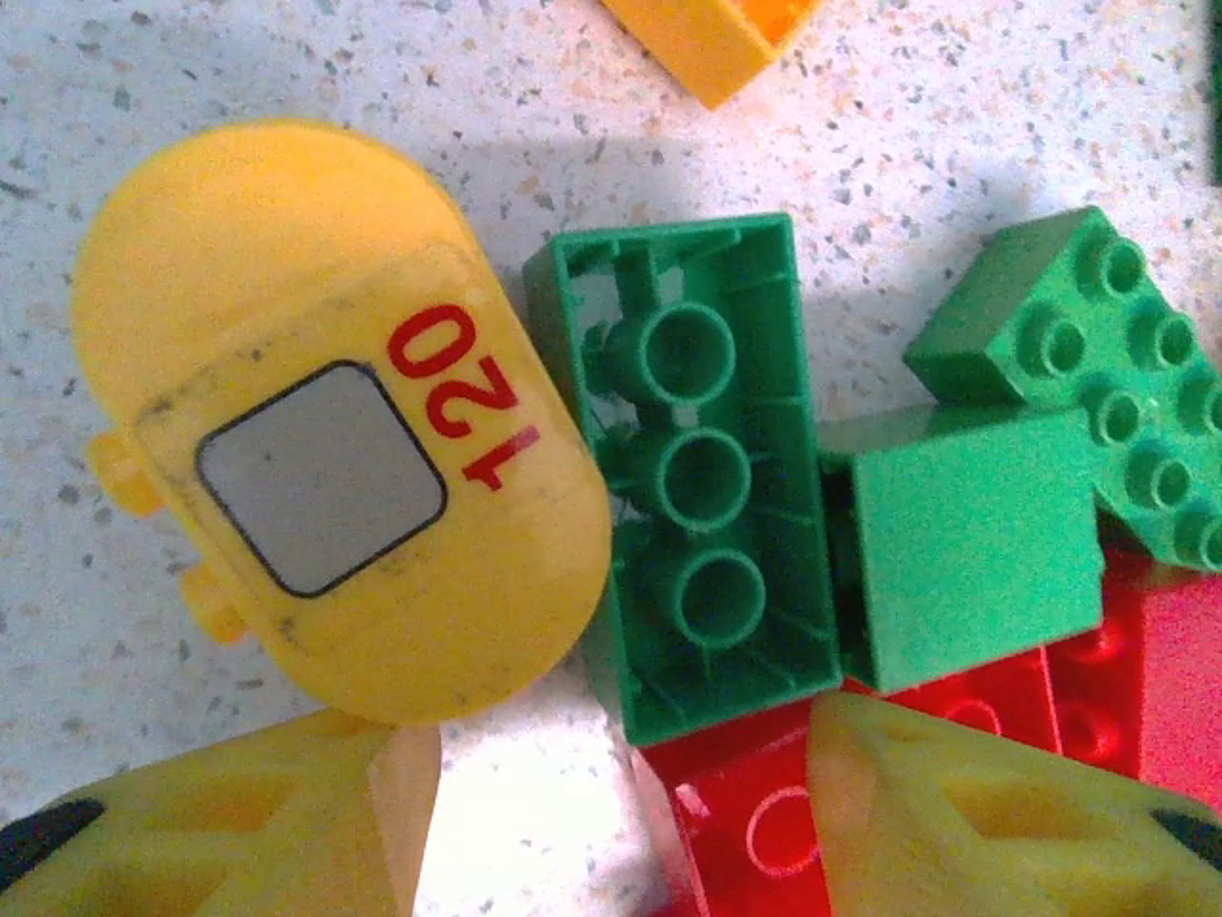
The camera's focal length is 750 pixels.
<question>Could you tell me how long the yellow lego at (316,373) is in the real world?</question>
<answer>60 mm</answer>
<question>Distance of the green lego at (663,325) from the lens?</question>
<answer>98 mm</answer>
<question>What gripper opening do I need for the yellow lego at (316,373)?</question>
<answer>36 mm</answer>
